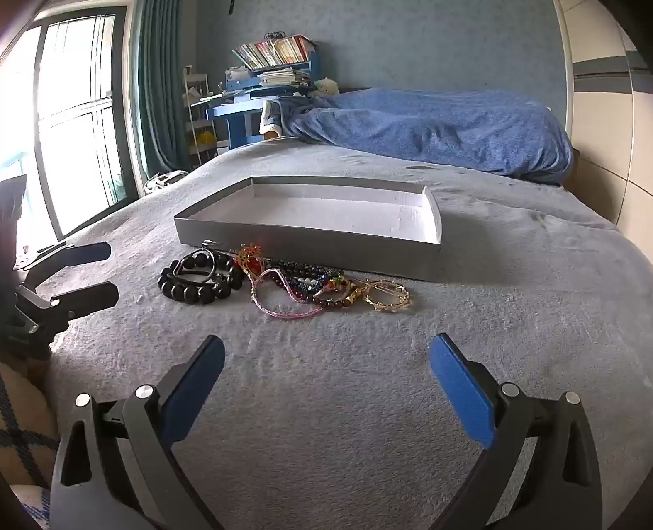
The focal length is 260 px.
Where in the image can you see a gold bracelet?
[388,301]

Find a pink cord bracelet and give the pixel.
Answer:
(286, 316)

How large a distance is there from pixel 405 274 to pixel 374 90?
50.88 inches

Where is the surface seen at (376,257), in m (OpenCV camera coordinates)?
(0.043, -0.007, 0.213)

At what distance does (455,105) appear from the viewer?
884 mm

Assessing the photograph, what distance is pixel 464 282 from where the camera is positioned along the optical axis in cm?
20.9

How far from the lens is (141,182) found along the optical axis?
1.62m

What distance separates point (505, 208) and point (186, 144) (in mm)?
2287

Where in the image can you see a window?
(71, 120)

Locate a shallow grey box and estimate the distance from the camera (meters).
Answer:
[307, 249], 0.229 meters

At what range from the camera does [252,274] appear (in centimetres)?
21.6

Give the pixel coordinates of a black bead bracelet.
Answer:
(191, 292)

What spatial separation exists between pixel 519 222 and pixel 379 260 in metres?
0.32

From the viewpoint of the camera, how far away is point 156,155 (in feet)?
5.13

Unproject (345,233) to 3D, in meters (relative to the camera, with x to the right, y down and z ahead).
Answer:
(0.016, -0.026, 0.209)

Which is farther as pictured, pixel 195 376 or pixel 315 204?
pixel 315 204

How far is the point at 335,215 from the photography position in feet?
1.11

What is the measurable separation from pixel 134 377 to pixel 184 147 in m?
2.28

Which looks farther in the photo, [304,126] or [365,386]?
[304,126]

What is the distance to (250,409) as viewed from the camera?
117 mm

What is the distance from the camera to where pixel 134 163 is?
1.54 meters

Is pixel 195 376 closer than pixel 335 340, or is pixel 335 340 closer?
pixel 195 376
